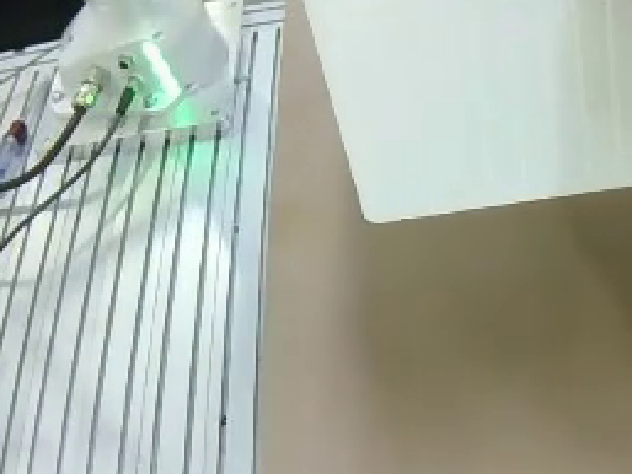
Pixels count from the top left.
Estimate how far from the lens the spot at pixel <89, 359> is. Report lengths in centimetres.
81.1
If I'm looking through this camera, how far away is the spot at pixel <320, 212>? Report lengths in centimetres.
67.6
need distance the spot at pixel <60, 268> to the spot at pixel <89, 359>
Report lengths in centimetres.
12.8
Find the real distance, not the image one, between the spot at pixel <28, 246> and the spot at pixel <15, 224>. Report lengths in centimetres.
4.2
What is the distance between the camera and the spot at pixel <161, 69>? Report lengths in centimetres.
97.9
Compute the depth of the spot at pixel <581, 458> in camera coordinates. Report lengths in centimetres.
49.9
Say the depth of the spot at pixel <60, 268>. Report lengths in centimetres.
89.5
